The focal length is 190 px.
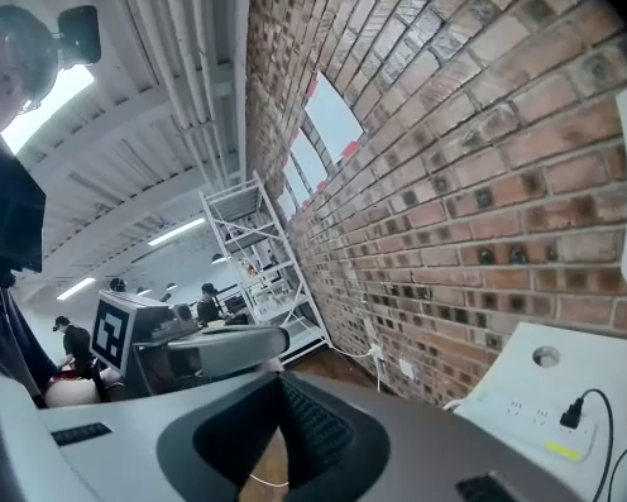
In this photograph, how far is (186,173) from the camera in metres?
2.51

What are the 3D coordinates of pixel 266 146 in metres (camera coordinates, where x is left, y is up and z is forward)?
(0.339, 0.813, 1.352)

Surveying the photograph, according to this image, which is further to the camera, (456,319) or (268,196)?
(268,196)

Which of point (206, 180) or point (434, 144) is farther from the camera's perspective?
point (206, 180)

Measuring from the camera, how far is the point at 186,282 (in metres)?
3.51

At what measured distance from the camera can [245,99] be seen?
1.27 metres

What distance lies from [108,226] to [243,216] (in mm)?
2318

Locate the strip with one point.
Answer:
(530, 409)

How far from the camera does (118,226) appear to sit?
6.831 feet

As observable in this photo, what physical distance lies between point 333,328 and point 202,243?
3.37 meters

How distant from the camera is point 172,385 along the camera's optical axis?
4.32 inches

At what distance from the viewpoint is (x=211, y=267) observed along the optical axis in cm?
374.2

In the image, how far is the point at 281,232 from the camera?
1.79m

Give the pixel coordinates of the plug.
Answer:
(572, 414)

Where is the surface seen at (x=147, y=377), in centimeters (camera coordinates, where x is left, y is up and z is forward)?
(13.3, -10.2, 9.8)

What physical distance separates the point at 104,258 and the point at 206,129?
11.933 feet

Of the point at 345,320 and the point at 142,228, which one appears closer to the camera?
the point at 345,320

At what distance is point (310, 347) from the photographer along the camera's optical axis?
179.4 cm

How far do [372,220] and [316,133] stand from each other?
0.44 meters
